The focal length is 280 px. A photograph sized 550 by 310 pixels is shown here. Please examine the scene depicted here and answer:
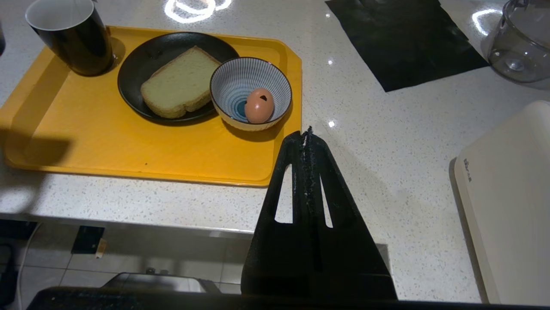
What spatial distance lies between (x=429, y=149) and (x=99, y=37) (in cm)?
52.1

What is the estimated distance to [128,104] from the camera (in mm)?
401

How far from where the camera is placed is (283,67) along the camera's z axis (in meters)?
0.471

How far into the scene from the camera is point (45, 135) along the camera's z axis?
38.3cm

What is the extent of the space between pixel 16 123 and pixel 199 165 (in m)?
0.253

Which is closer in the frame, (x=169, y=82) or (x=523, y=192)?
(x=523, y=192)

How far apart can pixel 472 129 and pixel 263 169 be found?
345mm

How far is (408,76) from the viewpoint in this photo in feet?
1.599

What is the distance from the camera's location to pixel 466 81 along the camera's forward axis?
49.5cm

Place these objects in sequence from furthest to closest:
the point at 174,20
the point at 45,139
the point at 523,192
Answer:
the point at 174,20 > the point at 45,139 > the point at 523,192

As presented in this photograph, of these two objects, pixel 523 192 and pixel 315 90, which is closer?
pixel 523 192

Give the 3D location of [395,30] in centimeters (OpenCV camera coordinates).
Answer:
(24.4, -25.6, 55.5)

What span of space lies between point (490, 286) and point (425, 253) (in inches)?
2.69

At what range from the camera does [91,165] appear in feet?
1.188

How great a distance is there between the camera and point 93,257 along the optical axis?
3.540 ft

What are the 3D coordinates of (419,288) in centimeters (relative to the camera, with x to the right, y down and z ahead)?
(16.5, 14.9, 31.2)

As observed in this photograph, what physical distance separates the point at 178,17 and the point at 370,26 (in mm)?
382

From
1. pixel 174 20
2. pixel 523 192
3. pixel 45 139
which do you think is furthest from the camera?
pixel 174 20

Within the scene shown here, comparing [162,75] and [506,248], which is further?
[162,75]

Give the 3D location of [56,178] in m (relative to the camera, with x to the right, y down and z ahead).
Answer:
(-0.279, 0.027, 0.352)

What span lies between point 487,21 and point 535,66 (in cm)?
18.3

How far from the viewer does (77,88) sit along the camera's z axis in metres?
0.428

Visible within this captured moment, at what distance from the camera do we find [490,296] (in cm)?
29.9
